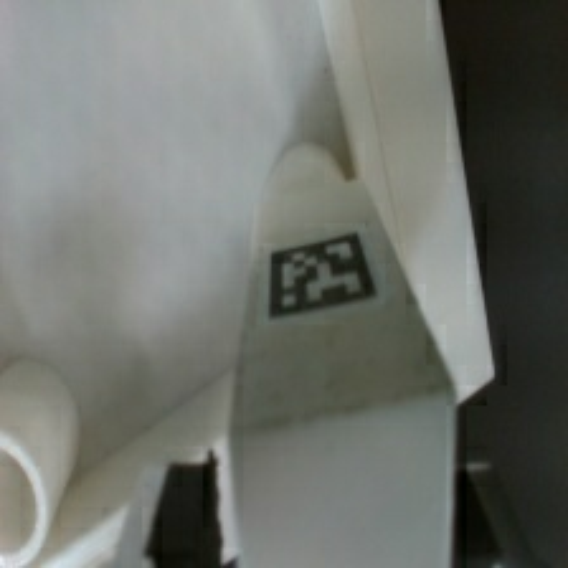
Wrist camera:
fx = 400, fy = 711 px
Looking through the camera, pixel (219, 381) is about 15.9 cm away.
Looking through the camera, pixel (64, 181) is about 14.2 cm away.
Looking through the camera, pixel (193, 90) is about 13.7 cm away.
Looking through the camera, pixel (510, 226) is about 15.5 cm away.
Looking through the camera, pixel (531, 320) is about 16.4 cm away.
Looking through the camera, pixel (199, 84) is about 13.7 cm away.
